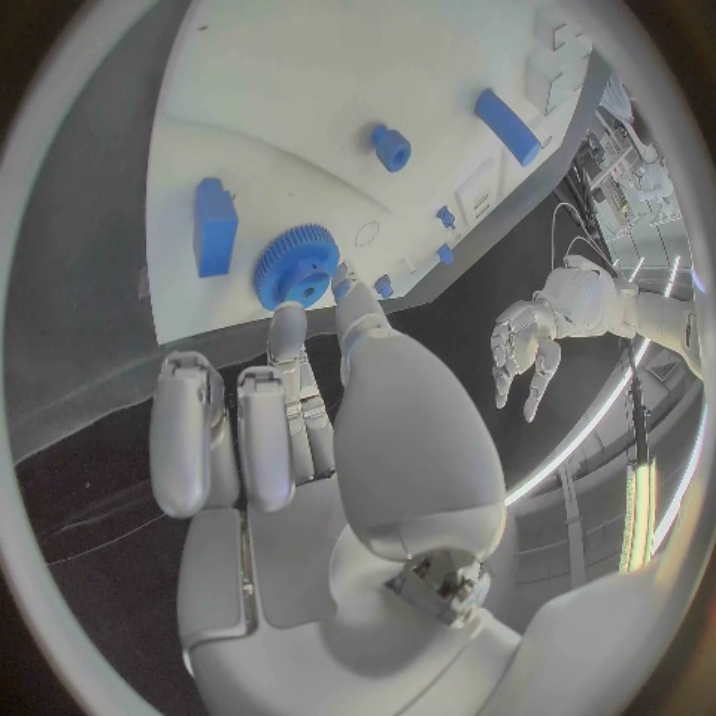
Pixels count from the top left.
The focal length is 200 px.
1. Depth estimate for point column 255, row 300, please.
12.8 centimetres.
2. I want the depth gap: how far behind the blue block @ column 215, row 224 is point column 245, row 239?
3.5 centimetres.
3. Estimate the camera's range to point column 208, row 302.
9.7 centimetres.
4. Tell me how far it is between point column 346, row 158 and the blue block @ column 215, row 224.
5.6 centimetres.
5. how far point column 245, row 331 from point column 245, row 239
8.2 centimetres.
6. Depth estimate for point column 267, row 194, please.
7.3 centimetres.
7. Say the depth of point column 346, row 158.
6.8 centimetres.
